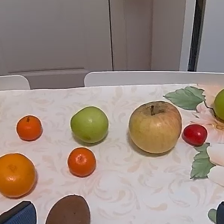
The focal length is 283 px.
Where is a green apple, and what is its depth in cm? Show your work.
Location: (89, 124)
Endpoints: (82, 108), (97, 143)
Size in the image = √((97 - 82)² + (143 - 108)²) = 38 px
Actual size ≈ 5.3 cm
Distance = focal length · actual size / size in the image = 283 · 5.3 / 38 = 39.5 cm
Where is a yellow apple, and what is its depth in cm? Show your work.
Location: (155, 126)
Endpoints: (128, 127), (181, 127)
Size in the image = 181 - 128 = 53 px
Actual size ≈ 7.0 cm
Distance = focal length · actual size / size in the image = 283 · 7.0 / 53 = 37.4 cm
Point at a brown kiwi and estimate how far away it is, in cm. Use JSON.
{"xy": [68, 221], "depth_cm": 29.2}
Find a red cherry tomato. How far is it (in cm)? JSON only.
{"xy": [194, 134], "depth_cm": 39.4}
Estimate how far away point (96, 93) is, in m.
0.487
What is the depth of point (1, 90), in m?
0.497
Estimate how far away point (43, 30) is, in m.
1.311
